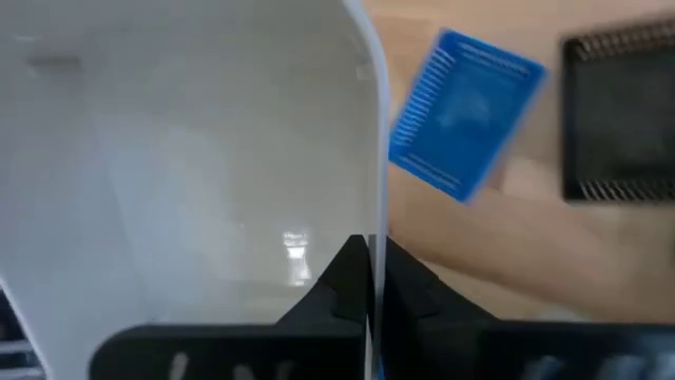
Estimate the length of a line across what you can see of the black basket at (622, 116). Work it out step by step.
True span ≈ 17.3 cm
Opposite edges: (618, 27), (618, 202)
Apparent span = 202 − 27 = 175 px
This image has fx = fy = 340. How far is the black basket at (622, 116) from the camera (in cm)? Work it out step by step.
Depth = focal length × true span / apparent span = 340 × 17.3 / 175 = 33.6 cm
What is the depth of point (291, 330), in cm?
3.5
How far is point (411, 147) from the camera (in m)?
0.435
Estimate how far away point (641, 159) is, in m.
0.333
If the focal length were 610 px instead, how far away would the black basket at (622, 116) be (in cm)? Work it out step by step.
Depth = focal length × true span / apparent span = 610 × 17.3 / 175 = 60.3 cm
